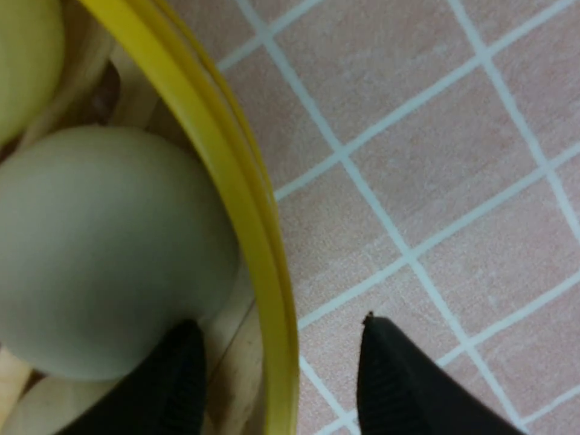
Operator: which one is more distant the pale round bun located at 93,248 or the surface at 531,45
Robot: The surface at 531,45, by depth.
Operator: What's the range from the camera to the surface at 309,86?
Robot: Its depth is about 0.140 m.
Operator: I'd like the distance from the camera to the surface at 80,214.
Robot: About 0.094 m.
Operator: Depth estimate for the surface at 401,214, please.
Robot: Estimated at 0.154 m.
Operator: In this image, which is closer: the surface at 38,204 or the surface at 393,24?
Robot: The closer one is the surface at 38,204.
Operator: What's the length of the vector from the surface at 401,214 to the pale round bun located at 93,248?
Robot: They're about 0.088 m apart.
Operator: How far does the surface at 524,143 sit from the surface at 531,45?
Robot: 0.025 m or so.
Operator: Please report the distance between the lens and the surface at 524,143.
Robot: I'd estimate 0.151 m.
